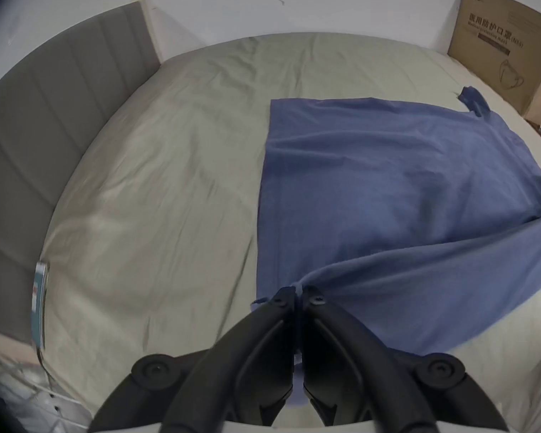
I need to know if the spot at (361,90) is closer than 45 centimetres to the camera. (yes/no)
yes

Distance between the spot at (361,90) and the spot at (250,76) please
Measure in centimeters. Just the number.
24.9

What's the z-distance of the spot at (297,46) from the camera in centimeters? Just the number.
49.6

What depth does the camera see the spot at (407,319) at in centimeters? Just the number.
12.9

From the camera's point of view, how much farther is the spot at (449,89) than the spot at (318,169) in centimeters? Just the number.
9.1

